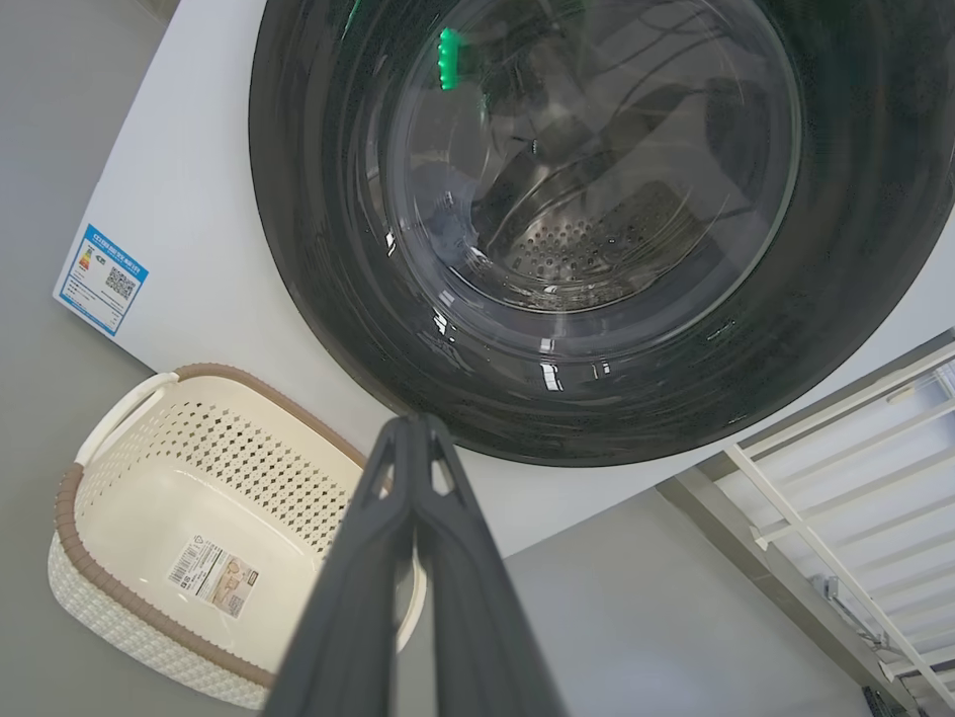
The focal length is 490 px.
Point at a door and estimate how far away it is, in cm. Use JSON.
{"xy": [307, 240], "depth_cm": 37.7}
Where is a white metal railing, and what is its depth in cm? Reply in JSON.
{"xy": [915, 475], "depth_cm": 119.9}
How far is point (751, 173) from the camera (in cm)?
33.4
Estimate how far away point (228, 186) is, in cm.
38.8
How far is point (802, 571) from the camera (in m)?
1.418
